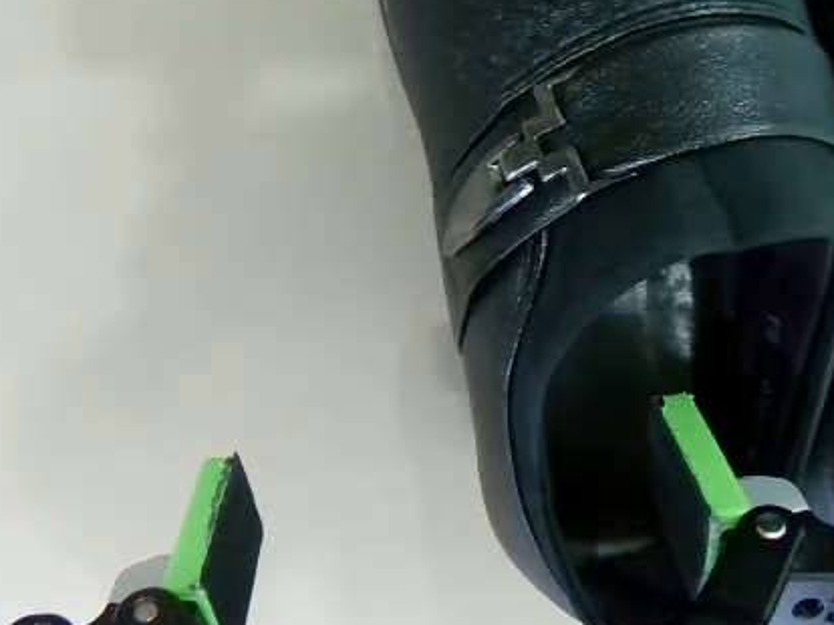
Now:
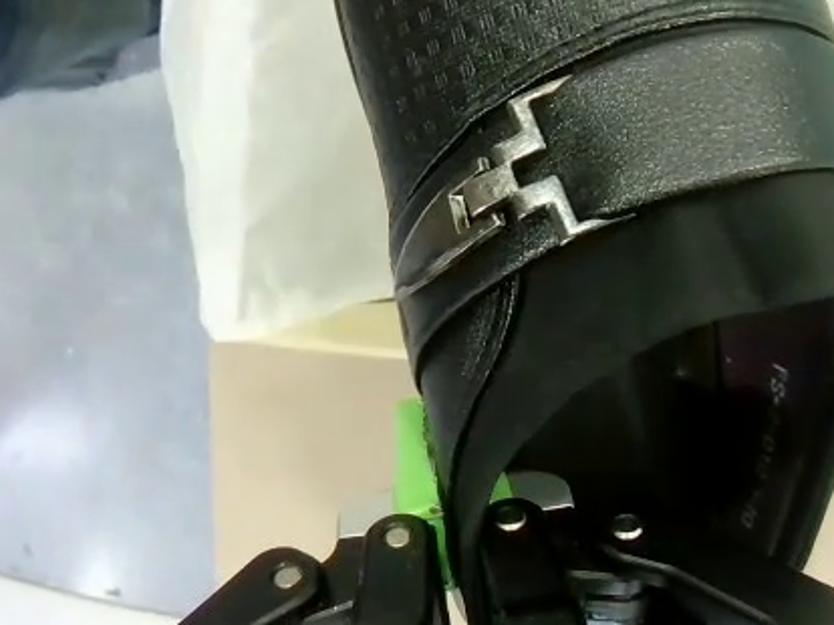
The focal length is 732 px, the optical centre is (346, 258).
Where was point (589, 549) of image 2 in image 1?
on the gripper
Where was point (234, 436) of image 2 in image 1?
out of view
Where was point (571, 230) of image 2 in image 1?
moved
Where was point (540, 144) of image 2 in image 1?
moved
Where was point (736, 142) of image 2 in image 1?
moved
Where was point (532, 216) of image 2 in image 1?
moved
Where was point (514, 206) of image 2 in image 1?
moved
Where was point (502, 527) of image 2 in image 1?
on the gripper
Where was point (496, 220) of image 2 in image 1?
moved
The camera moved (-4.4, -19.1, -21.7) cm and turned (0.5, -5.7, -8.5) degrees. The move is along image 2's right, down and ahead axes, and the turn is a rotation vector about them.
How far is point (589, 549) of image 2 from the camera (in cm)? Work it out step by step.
In image 1: it moves with the camera, so can't triangulate
Depth by eye ≈ 10.4 cm
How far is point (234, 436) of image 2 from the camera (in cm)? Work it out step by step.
In image 1: out of view, so can't triangulate
Depth by eye ≈ 40.3 cm
